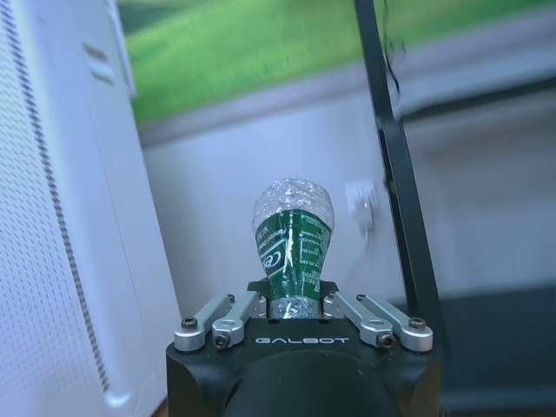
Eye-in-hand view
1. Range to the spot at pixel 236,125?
105.9 cm
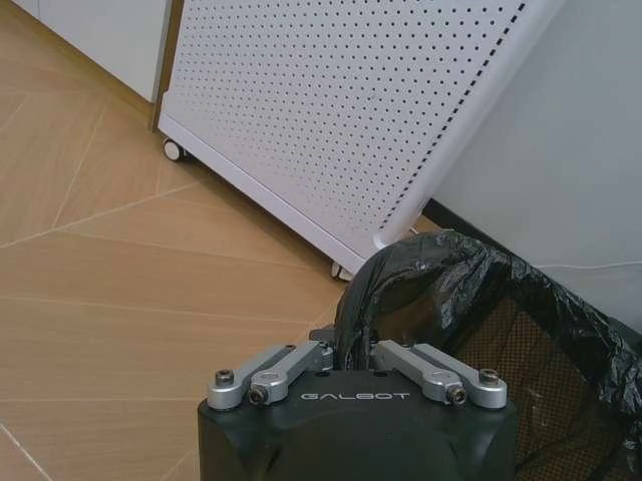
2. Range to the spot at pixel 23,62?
93.3 cm
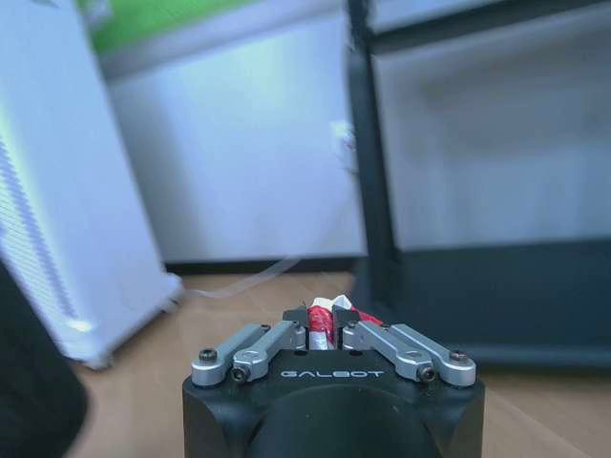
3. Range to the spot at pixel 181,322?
103.8 cm
